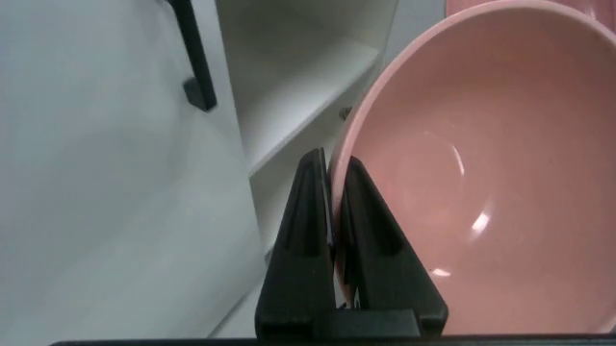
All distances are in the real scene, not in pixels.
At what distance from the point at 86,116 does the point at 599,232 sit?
273 mm

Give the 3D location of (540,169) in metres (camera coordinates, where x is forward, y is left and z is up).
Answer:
(0.158, -0.119, 0.004)

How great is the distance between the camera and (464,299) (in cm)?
15.3

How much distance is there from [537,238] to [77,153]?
261 mm

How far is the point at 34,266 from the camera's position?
0.213 m

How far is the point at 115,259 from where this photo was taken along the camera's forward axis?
0.277 metres

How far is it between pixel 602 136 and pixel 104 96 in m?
0.257

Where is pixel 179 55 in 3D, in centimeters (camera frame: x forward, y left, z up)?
(21.0, 8.4, 8.1)

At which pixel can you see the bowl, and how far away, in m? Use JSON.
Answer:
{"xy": [481, 192], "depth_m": 0.166}

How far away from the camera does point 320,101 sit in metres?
0.518

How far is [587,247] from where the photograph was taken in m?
0.145

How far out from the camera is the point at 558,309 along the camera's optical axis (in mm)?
140

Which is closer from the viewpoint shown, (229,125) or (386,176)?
(386,176)

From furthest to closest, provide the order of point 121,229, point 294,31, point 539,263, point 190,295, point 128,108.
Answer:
point 294,31, point 190,295, point 121,229, point 128,108, point 539,263

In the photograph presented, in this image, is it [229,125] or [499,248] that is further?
[229,125]

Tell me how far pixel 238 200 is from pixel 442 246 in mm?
279

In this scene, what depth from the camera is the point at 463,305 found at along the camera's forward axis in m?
0.151

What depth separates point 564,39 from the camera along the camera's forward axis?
0.121 meters
